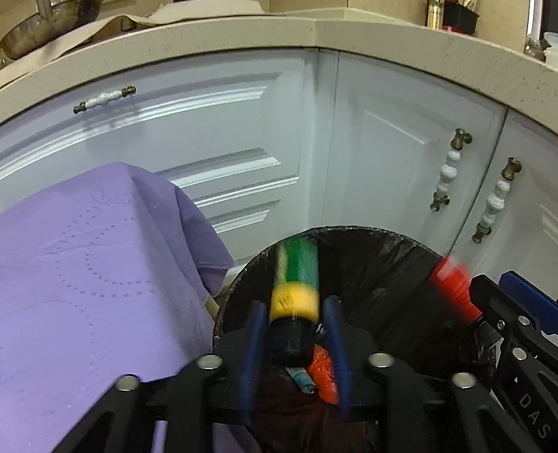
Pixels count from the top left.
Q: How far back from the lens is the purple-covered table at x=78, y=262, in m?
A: 0.186 metres.
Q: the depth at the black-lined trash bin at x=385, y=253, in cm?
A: 32.2 centimetres.
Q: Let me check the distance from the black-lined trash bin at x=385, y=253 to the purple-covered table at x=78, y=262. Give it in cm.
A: 32.8 centimetres.
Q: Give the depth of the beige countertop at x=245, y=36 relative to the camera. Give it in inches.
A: 16.0 inches.
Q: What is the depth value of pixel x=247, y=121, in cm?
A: 53.8 centimetres.
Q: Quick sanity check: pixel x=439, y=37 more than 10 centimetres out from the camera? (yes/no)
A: Yes.
